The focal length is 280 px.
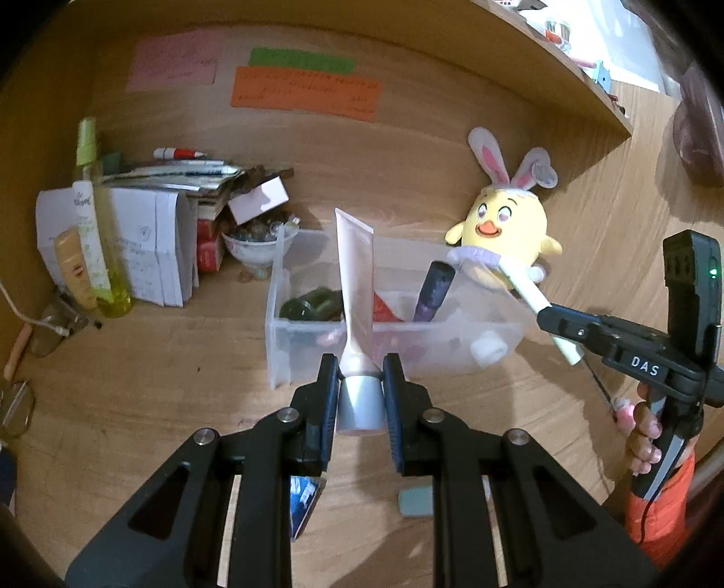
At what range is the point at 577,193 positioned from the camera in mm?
339

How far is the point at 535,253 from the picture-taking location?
0.372m

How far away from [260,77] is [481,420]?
486 millimetres

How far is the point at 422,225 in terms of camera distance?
1.596 ft

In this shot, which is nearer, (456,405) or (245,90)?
(456,405)

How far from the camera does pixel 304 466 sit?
0.201ft

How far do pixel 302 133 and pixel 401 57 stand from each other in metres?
0.191

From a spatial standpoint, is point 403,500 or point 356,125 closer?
point 403,500

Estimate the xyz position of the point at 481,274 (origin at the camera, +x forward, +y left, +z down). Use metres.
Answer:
(0.339, -0.157, -0.023)

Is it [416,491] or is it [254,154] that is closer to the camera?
[416,491]

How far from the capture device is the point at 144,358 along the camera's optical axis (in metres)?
0.202

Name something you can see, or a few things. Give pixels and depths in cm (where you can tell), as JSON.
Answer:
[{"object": "pink tube", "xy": [357, 280], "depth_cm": 12.6}, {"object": "teal tube", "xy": [414, 499], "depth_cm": 15.1}, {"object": "dark purple tube", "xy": [431, 290], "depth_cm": 26.6}, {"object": "clear plastic bin", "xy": [281, 343]}, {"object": "yellow-green spray bottle", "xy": [97, 234]}]

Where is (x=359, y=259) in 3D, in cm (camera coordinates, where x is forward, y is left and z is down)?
(12.6, 0.1, -1.5)

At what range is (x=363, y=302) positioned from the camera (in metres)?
0.126

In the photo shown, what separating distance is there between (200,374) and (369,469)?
16.4 centimetres

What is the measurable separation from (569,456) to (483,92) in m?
0.538

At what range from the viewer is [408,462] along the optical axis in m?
0.061

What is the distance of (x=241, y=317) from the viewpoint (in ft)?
0.929
